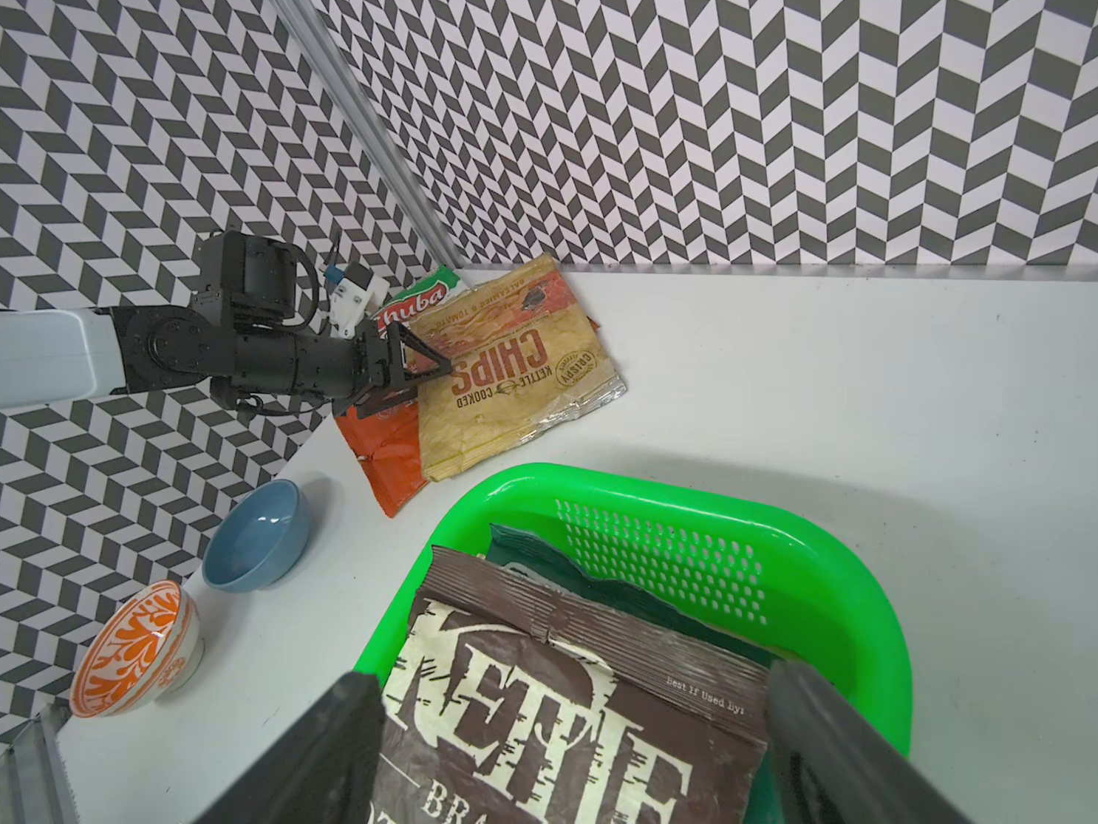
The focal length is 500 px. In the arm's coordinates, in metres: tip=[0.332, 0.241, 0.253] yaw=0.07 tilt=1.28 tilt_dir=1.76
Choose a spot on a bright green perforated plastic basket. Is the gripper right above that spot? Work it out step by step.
Bright green perforated plastic basket: at (729, 557)
Going straight down, the gripper lands at: (687, 807)
Offset right in the image ≈ 0.039 m
Offset up in the image ≈ 0.105 m
Image right, in the arm's axes = (cos(yaw), sin(yaw)) = (cos(0.07), sin(0.07)) = (0.998, 0.070)
Image up, in the arm's axes = (-sin(yaw), cos(yaw)) = (-0.070, 0.998)
Move = offset right × image right + offset up × image up = 0.039 × (0.998, 0.070) + 0.105 × (-0.070, 0.998) = (0.032, 0.108) m
Target = tip + move = (0.332, 0.241) + (0.032, 0.108) = (0.364, 0.349) m
Distance to move = √(0.032² + 0.108²) = 0.113 m
Lined up (within 0.02 m)? 0.113 ≥ 0.02, so no
